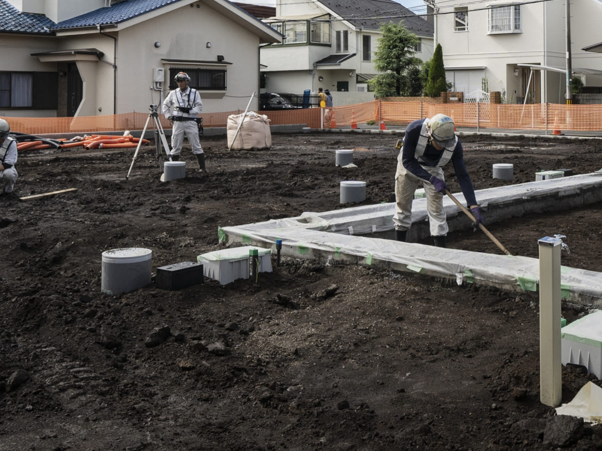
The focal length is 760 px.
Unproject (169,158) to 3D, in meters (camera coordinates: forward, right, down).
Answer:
(14.69, -2.55, -1.30)

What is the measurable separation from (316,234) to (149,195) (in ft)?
15.1

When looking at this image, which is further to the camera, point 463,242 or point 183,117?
point 183,117

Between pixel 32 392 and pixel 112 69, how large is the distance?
1998cm

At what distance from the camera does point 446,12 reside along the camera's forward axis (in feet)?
118

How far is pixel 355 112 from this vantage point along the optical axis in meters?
31.2

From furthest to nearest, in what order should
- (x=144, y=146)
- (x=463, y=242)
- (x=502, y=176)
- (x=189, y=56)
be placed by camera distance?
(x=189, y=56) > (x=144, y=146) > (x=502, y=176) > (x=463, y=242)

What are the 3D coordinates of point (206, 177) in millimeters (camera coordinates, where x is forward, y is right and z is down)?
(13094, -1631, -844)

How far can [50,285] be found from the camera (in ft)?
21.2

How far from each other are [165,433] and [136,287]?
2478 mm

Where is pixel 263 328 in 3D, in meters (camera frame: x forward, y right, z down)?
(5.42, -0.26, 0.72)

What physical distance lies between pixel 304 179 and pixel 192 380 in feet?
29.0

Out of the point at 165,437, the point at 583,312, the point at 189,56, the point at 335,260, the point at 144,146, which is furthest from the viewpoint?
the point at 189,56

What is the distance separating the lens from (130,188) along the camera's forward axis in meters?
11.8

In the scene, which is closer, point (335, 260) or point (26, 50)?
point (335, 260)

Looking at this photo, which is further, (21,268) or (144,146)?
(144,146)

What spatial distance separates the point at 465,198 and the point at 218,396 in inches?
190

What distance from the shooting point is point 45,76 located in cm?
2417

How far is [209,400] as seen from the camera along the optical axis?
14.0 feet

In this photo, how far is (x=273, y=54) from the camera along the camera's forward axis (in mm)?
41139

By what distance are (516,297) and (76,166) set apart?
38.1ft

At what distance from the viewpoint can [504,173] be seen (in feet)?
39.7

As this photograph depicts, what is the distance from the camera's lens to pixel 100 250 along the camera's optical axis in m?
7.74
